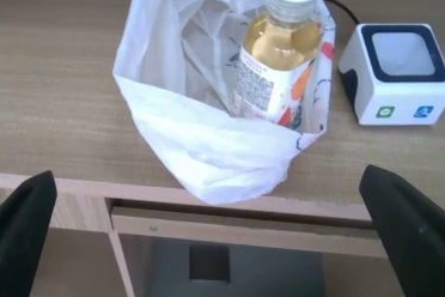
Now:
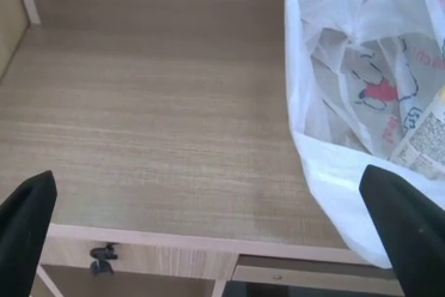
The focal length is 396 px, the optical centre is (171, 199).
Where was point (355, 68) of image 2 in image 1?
[233, 35]
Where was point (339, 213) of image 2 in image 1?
[161, 150]
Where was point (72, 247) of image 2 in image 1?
out of view
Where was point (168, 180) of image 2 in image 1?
[34, 130]
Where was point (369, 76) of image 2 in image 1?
hidden
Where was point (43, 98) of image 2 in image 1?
out of view
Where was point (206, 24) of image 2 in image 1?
out of view
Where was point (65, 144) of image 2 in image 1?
out of view
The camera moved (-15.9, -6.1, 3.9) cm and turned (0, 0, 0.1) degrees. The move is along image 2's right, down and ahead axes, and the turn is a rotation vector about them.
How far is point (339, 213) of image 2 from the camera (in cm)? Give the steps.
In image 1: (161, 150)
Lens distortion: small
Without the rotation = (161, 150) rotated by (0, 0, -0.1) degrees = (161, 150)
Shift in x = 161 − 339 = -178 px
Pixels from centre = 161 − 171 = -10 px
Depth = (focal length × move right − pixels from centre × move ahead) ÷ shift = (396 × (-15.9) − (-10) × 3.9) ÷ (-178) = (-6296.4 − (-39)) ÷ (-178) = -6257.4 ÷ (-178) = 35.2 cm
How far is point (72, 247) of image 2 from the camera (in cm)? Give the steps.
In image 1: out of view, so can't triangulate
Depth ≈ 46.9 cm
